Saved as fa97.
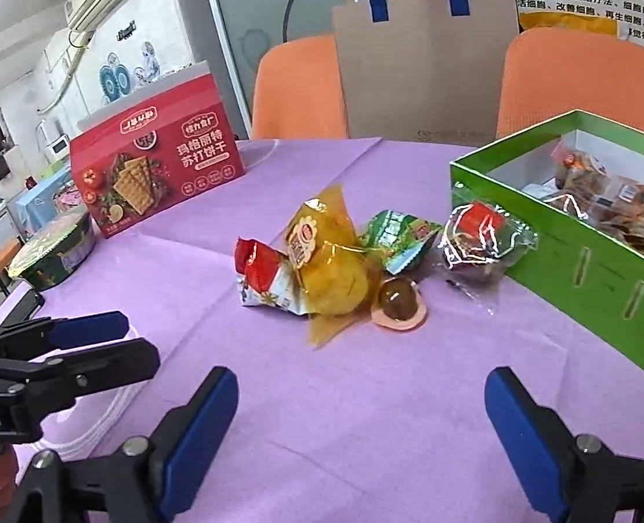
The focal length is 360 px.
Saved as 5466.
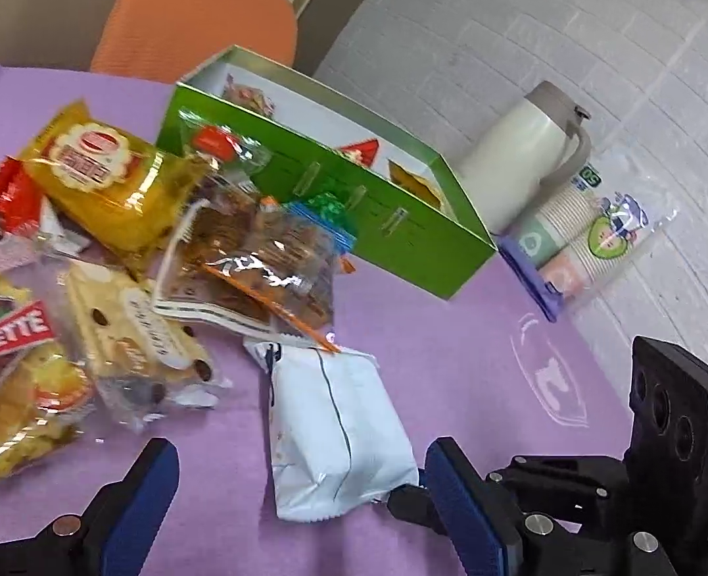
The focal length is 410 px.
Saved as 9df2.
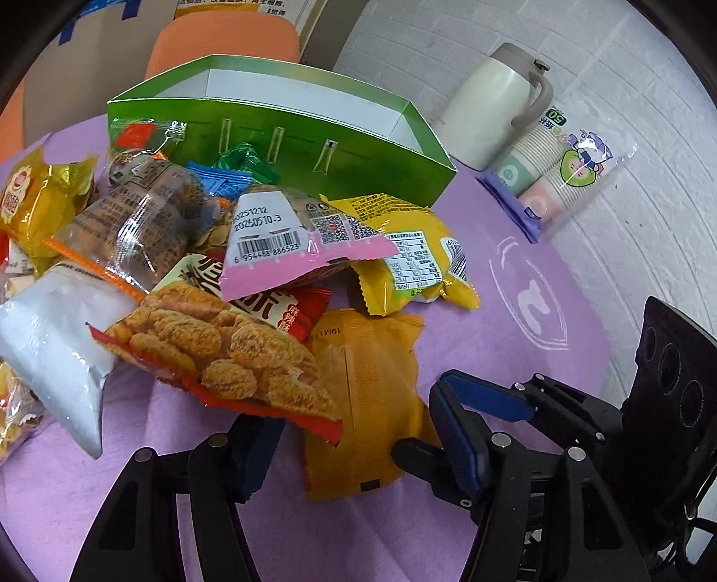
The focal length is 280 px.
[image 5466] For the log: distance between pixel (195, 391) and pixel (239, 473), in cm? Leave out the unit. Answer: 4.1
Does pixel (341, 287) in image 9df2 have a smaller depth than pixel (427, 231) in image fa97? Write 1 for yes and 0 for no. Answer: 1
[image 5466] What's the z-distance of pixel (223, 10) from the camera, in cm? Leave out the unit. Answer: 55.9
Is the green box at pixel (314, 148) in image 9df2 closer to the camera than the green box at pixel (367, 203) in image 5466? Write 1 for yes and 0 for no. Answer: 1
